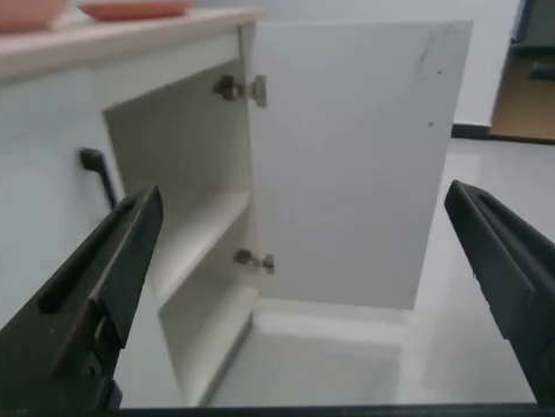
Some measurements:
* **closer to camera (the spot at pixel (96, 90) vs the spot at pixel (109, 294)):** The spot at pixel (109, 294).
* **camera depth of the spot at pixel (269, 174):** 794 mm.
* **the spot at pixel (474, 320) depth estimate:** 1007 mm.
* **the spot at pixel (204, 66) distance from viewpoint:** 560 mm.
